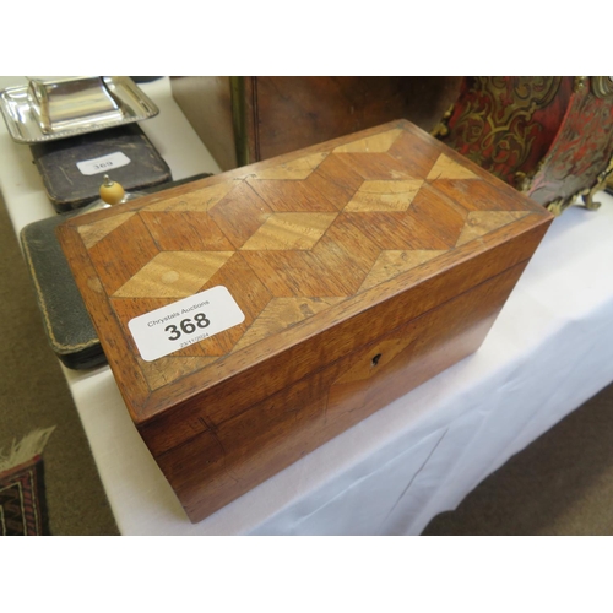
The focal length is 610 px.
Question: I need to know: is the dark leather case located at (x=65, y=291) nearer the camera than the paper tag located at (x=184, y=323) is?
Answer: no

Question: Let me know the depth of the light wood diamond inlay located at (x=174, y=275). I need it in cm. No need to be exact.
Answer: Somewhere near 28 centimetres.

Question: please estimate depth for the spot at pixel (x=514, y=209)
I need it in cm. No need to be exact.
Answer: The camera is 32 centimetres from the spot at pixel (x=514, y=209).

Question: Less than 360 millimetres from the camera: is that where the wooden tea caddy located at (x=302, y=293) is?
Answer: yes

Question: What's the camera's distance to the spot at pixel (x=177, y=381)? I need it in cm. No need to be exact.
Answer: The camera is 25 centimetres from the spot at pixel (x=177, y=381).

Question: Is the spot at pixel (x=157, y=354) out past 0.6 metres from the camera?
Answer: no

